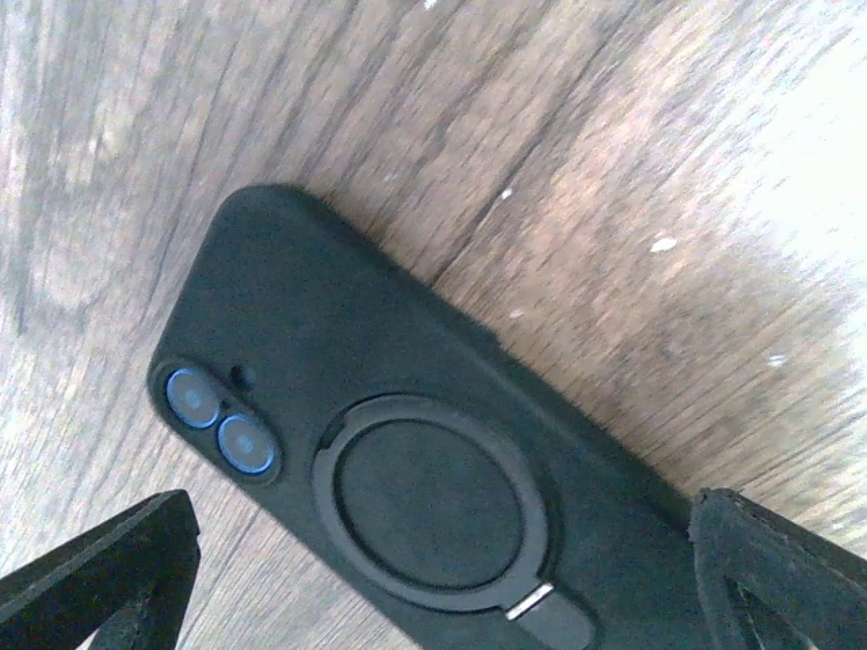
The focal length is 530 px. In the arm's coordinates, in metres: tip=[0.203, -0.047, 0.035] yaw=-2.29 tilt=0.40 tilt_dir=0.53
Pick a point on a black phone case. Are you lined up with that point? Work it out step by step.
Black phone case: pixel (462, 494)
Going straight down, the gripper lands at: (471, 474)
Offset right in the picture ≈ -0.002 m
Offset up in the picture ≈ -0.006 m
Picture right, in the arm's axes = (cos(yaw), sin(yaw)) = (cos(-2.29), sin(-2.29)) = (-0.659, -0.752)
Picture up, in the arm's axes = (-sin(yaw), cos(yaw)) = (0.752, -0.659)
Move = offset right × picture right + offset up × picture up = -0.002 × (-0.659, -0.752) + (-0.006) × (0.752, -0.659) = (-0.003, 0.005) m
New position = tip + move = (0.203, -0.047) + (-0.003, 0.005) = (0.200, -0.042) m
Length of the move = √((-0.003)² + 0.005²) = 0.006 m
Lined up (within 0.02 m)? 0.006 < 0.02, so yes
